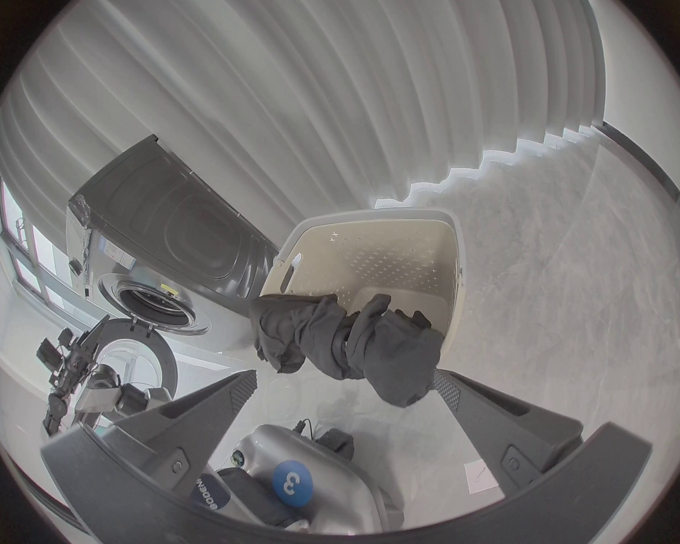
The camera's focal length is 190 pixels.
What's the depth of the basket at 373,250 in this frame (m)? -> 0.476 m.
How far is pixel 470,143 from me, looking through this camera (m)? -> 0.616 m.
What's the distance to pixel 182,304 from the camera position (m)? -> 0.509 m.
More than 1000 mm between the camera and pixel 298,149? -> No.
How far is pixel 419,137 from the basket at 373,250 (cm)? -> 53.9 cm.
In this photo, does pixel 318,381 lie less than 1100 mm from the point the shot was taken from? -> Yes.
